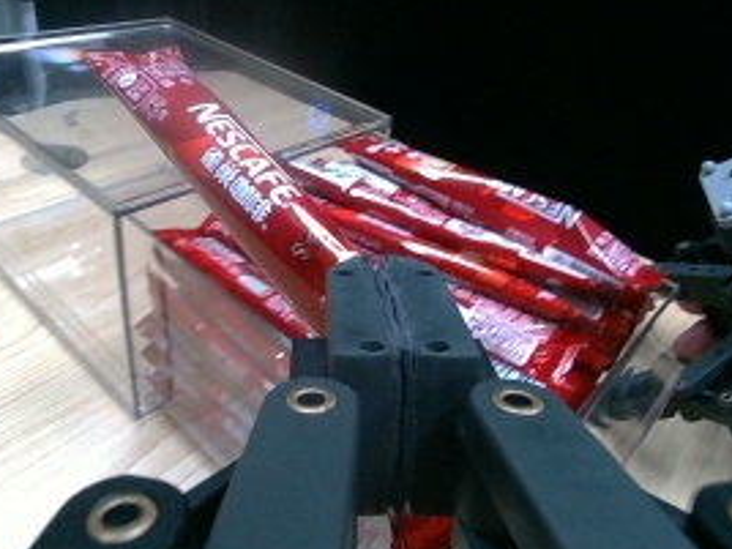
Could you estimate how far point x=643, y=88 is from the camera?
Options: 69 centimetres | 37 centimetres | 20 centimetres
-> 69 centimetres
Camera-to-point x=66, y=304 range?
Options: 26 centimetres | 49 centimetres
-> 26 centimetres
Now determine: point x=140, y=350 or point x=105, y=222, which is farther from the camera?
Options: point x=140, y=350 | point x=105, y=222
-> point x=140, y=350
